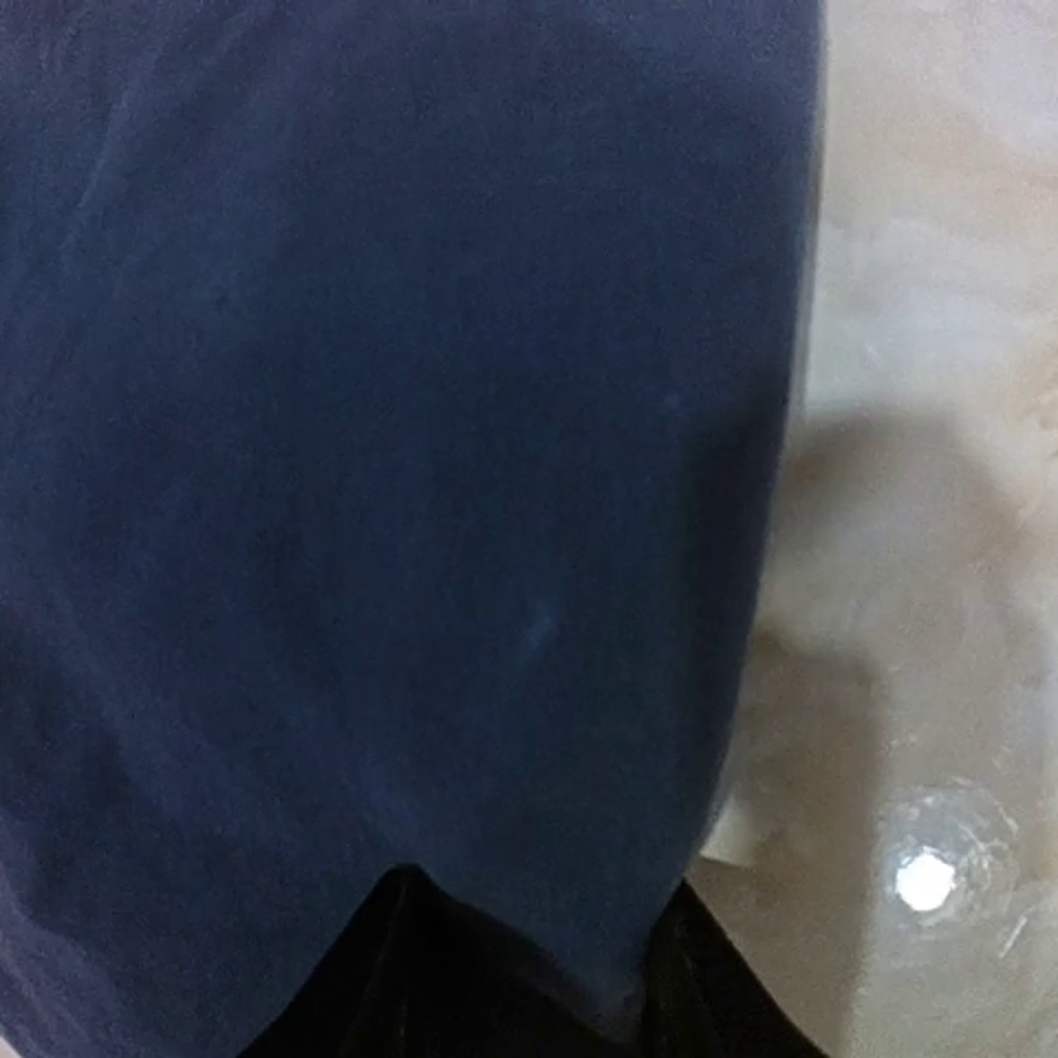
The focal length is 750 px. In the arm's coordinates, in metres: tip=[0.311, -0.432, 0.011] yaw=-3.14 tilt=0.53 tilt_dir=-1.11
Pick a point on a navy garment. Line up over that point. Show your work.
Navy garment: at (311, 362)
Where the gripper would land: (532, 905)
Offset right in the picture ~ -0.029 m
Offset up in the picture ~ 0.073 m
Picture right, in the arm's axes = (cos(yaw), sin(yaw)) = (cos(-3.14), sin(-3.14)) = (-1.000, -0.002)
Picture up, in the arm's axes = (-sin(yaw), cos(yaw)) = (0.002, -1.000)
Move = offset right * picture right + offset up * picture up = -0.029 * (-1.000, -0.002) + 0.073 * (0.002, -1.000) = (0.029, -0.073) m
New position = tip + move = (0.311, -0.432) + (0.029, -0.073) = (0.340, -0.505) m
Length of the move = sqrt(0.029**2 + (-0.073)**2) = 0.079 m
Lined up to begin with (within 0.02 m)? 0.079 >= 0.02, so no
